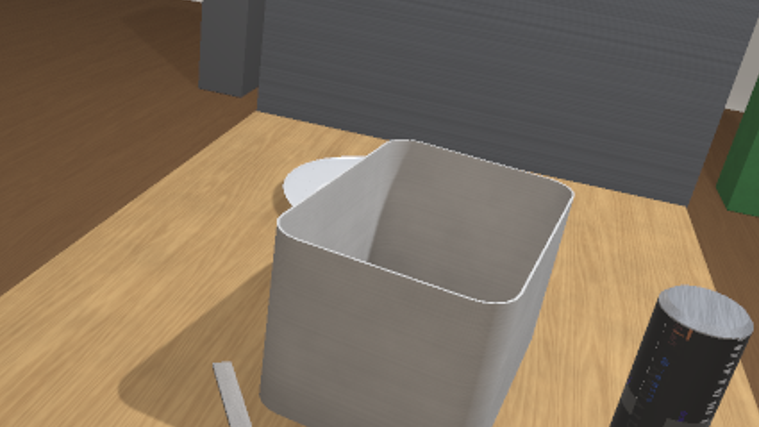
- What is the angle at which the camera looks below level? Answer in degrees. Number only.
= 25
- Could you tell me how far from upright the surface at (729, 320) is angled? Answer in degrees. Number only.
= 88
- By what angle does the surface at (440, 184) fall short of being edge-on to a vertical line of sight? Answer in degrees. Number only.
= 0
